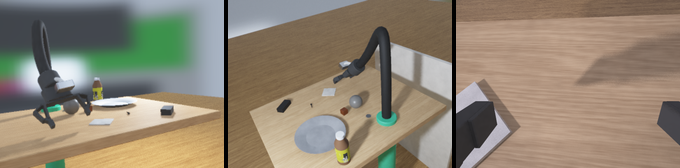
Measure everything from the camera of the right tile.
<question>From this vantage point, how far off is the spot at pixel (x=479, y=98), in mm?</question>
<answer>132</answer>
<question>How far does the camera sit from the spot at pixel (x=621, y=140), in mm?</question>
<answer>105</answer>
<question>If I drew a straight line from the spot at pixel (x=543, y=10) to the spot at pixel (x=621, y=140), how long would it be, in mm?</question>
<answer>1356</answer>
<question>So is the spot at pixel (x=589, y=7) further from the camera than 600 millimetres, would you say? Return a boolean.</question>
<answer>True</answer>
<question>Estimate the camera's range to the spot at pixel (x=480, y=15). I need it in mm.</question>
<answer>1313</answer>
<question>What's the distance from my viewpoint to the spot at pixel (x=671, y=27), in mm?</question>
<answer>146</answer>
